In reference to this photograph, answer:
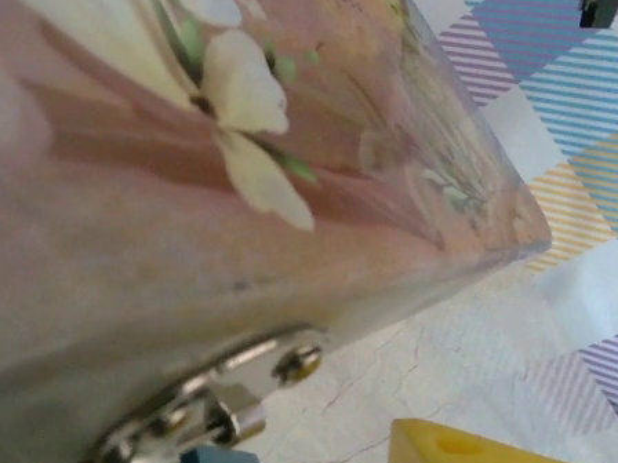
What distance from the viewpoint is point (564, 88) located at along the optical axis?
0.532 meters

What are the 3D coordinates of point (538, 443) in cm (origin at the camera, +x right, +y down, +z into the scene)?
(13.0, 12.0, 30.9)

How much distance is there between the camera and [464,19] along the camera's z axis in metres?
0.558

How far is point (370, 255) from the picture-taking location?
77 millimetres

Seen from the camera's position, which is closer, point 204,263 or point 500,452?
point 204,263

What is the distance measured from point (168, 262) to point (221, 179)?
14 mm

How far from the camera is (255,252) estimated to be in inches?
2.33

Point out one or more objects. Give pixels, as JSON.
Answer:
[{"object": "hasp", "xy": [246, 386]}]

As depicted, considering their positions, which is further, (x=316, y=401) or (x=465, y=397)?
(x=465, y=397)

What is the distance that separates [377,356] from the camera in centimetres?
21.6

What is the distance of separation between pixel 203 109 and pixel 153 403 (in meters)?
0.035

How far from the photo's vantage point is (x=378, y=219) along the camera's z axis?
0.083 m

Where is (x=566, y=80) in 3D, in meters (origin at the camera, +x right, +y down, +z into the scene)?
(0.245, -0.144, 0.530)

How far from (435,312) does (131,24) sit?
0.250 metres

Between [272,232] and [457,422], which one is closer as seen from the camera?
[272,232]

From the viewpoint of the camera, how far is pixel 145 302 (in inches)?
1.83

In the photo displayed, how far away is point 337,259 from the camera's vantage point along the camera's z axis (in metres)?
0.070

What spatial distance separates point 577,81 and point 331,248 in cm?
54.0
